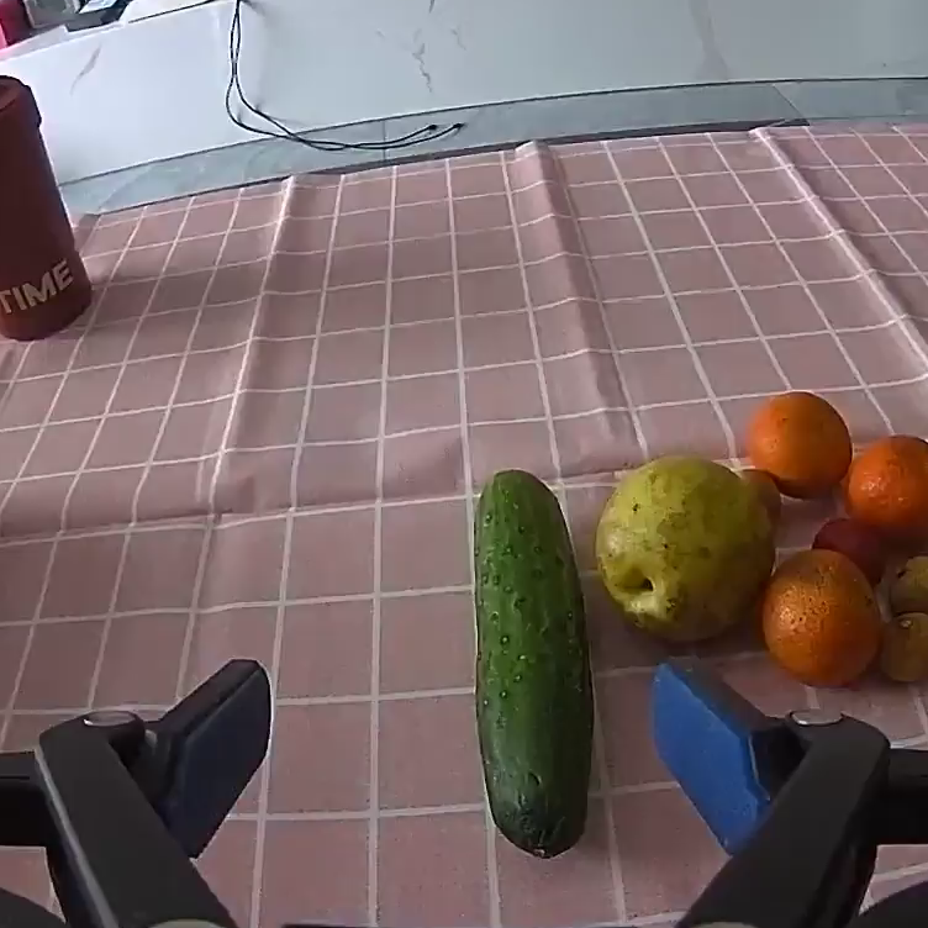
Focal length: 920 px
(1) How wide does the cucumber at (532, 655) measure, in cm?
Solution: Approx. 3.6 cm
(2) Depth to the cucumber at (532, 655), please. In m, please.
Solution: Approx. 0.284 m
